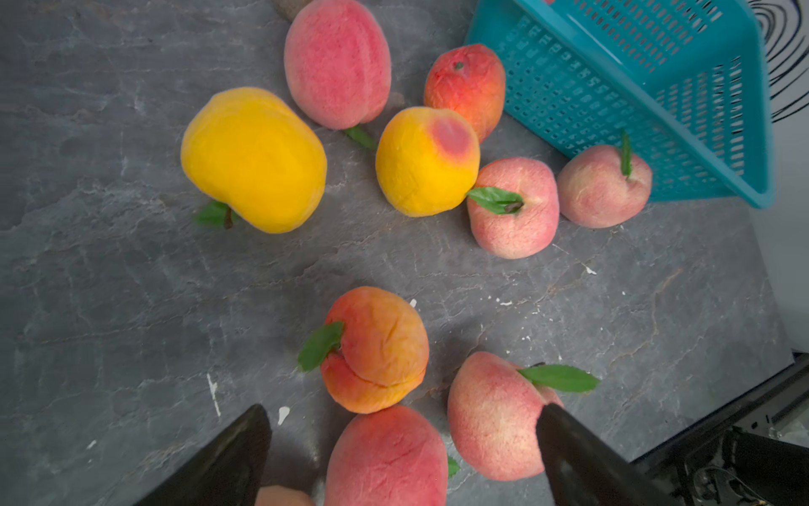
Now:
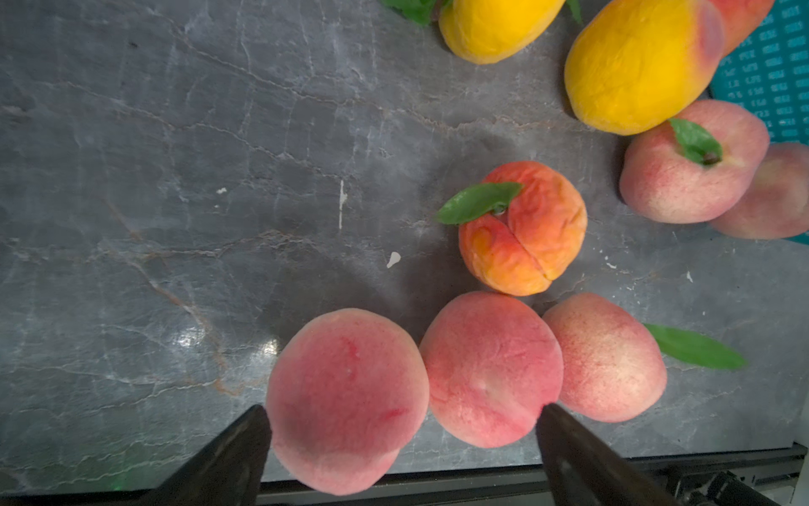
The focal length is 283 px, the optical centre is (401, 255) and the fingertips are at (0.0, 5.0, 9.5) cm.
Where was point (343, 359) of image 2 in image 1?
out of view
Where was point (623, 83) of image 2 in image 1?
[411, 190]
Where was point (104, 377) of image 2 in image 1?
out of view
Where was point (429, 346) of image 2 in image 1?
[325, 497]
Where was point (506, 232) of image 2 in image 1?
[344, 368]
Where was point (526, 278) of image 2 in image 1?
[376, 398]
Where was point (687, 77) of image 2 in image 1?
[452, 170]
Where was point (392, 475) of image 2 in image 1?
out of view
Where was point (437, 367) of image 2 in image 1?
out of view
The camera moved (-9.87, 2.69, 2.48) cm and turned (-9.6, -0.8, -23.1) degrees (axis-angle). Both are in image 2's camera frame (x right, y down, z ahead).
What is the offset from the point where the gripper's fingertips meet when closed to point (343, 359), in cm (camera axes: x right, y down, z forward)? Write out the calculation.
Match in image 1: out of view, so can't triangulate
Depth by eye ≈ 10.9 cm
Right of the camera ≈ -2.2 cm
Down from the camera ≈ 3.7 cm
From the fingertips = (right, down, depth) - fingertips = (-2.2, 3.7, 10.9) - (0.0, 5.0, 9.5) = (-2.2, -1.3, 1.4) cm
Between the fingers? no
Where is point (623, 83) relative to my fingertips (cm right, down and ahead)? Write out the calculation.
Match in image 1: (411, 190)
Lens distortion: small
Without the rotation = (411, 190) rotated by (9.6, 0.8, 23.1) degrees = (451, 149)
Parallax in x = 451 - 623 = -172 px
Pixels from centre = 451 - 401 = 50 px
Depth = (focal length × move right - pixels from centre × move ahead) / parallax = (283 × (-9.87) - 50 × 2.48) / (-172) = (-2793.21 - 124) / (-172) = -2917.21 / (-172) = 17.0 cm
Right of the camera ≈ 13.4 cm
Down from the camera ≈ -9.8 cm
From the fingertips = (right, down, depth) - fingertips = (13.4, -9.8, 17.0) - (0.0, 5.0, 9.5) = (13.4, -14.8, 7.5) cm
Between the fingers? no
